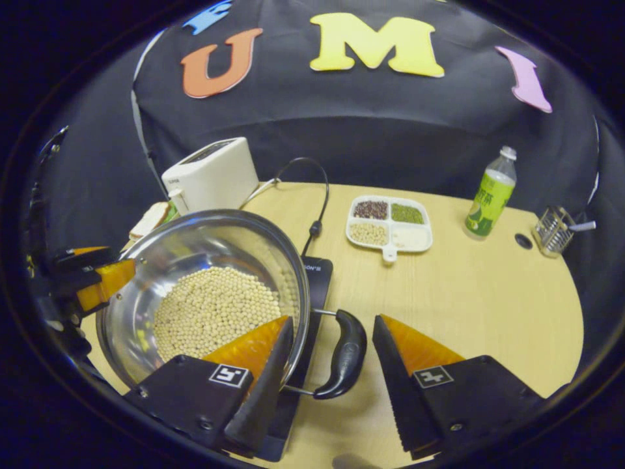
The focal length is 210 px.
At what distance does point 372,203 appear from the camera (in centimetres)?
41.4

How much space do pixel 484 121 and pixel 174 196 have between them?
762 mm

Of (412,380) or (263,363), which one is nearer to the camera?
(412,380)

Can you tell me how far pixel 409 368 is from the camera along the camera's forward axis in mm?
70

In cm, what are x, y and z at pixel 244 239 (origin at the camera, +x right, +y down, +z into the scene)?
(-8.4, 0.6, 24.8)

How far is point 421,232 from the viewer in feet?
1.123

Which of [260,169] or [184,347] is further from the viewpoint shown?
[260,169]

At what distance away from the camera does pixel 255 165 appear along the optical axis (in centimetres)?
61.0

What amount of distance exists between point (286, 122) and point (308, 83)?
14.4 cm

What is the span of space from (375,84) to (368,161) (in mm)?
258

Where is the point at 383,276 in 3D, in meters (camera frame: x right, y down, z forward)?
(0.108, 0.074, 0.302)

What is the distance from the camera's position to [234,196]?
0.424m

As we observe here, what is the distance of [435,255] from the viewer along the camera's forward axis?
1.040 ft

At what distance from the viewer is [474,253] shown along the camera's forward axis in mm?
302

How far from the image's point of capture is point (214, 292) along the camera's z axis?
0.237 m

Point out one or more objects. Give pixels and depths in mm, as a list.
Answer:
- table [487,306]: 218 mm

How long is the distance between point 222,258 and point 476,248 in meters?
0.440
